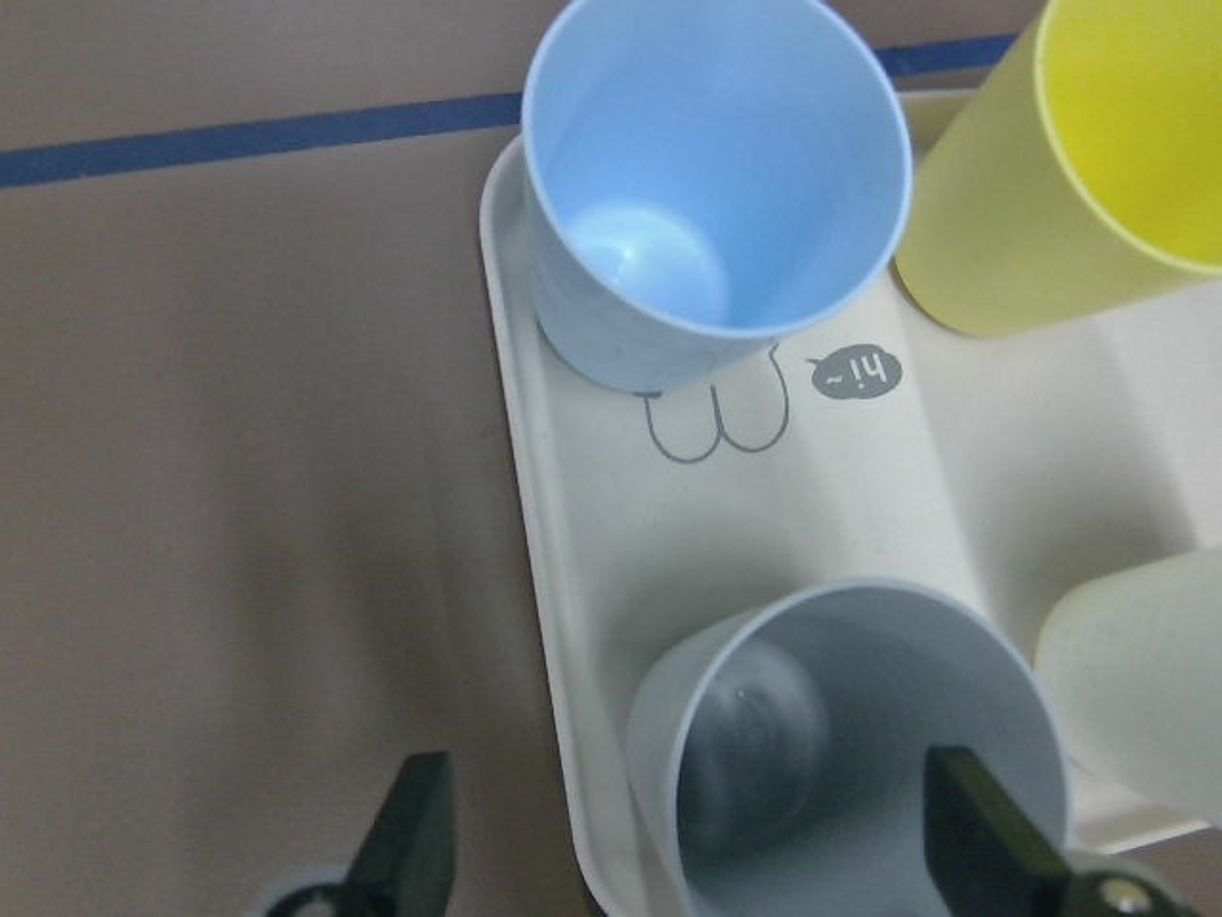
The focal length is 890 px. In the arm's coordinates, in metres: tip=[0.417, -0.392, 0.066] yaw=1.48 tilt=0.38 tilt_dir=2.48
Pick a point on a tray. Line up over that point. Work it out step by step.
Tray: pixel (995, 472)
Going straight down, the gripper lands at: (671, 773)
Gap right in the image: about 0.117 m
Gap up in the image: about 0.072 m
Image right, in the arm's axes = (cos(yaw), sin(yaw)) = (cos(1.48), sin(1.48)) = (0.091, 0.996)
Image up, in the arm's axes = (-sin(yaw), cos(yaw)) = (-0.996, 0.091)
Move = gap right * image right + gap up * image up = 0.117 * (0.091, 0.996) + 0.072 * (-0.996, 0.091) = (-0.061, 0.123) m
Goal = tip + move = (0.417, -0.392) + (-0.061, 0.123) = (0.356, -0.269) m
Distance to move = sqrt((-0.061)^2 + 0.123^2) = 0.137 m
Lined up already (within 0.02 m)? 0.137 >= 0.02, so no
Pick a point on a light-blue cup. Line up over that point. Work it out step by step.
Light-blue cup: pixel (718, 161)
Going straight down, the gripper lands at: (671, 773)
Gap right in the image: about 0.022 m
Gap up in the image: about 0.142 m
Image right, in the arm's axes = (cos(yaw), sin(yaw)) = (cos(1.48), sin(1.48)) = (0.091, 0.996)
Image up, in the arm's axes = (-sin(yaw), cos(yaw)) = (-0.996, 0.091)
Move = gap right * image right + gap up * image up = 0.022 * (0.091, 0.996) + 0.142 * (-0.996, 0.091) = (-0.139, 0.035) m
Goal = tip + move = (0.417, -0.392) + (-0.139, 0.035) = (0.278, -0.357) m
Distance to move = sqrt((-0.139)^2 + 0.035^2) = 0.143 m
Lined up already (within 0.02 m)? 0.143 >= 0.02, so no
